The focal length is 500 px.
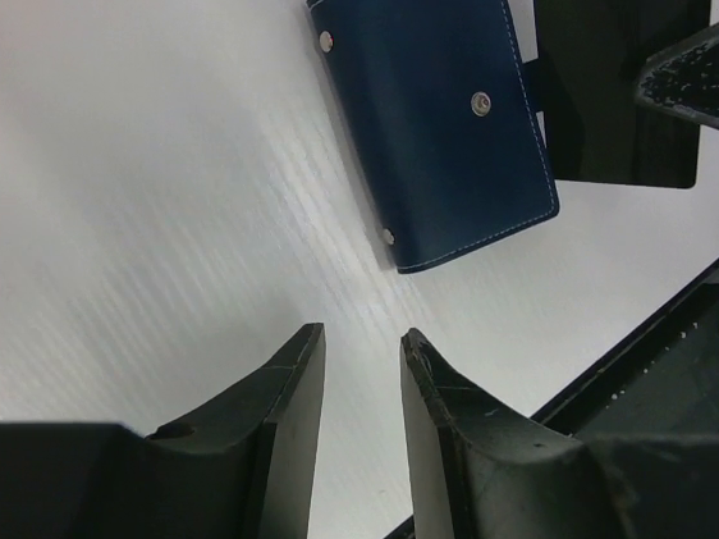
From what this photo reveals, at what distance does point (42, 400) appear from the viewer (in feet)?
0.52

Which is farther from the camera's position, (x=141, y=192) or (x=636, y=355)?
(x=636, y=355)

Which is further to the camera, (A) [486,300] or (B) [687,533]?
(A) [486,300]

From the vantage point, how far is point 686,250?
10.42 inches

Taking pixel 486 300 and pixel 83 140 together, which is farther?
pixel 486 300

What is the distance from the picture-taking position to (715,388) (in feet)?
0.91

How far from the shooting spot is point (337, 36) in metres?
0.17

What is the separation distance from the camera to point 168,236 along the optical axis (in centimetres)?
16.9

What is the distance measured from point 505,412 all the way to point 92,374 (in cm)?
13.7

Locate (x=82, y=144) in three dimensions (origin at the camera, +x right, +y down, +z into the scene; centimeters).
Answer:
(-8.8, -4.0, 15.8)

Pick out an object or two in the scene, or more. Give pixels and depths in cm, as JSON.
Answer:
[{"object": "card", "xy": [612, 96], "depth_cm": 17.2}]

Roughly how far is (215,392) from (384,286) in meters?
0.07

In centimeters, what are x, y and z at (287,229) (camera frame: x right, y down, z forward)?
(-2.7, -1.5, 18.4)

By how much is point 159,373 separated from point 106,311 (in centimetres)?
2.7

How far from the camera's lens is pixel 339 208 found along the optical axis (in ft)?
0.63

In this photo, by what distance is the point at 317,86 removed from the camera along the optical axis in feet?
0.61

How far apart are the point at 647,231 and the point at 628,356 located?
0.07 metres

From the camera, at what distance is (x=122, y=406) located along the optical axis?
0.547 feet
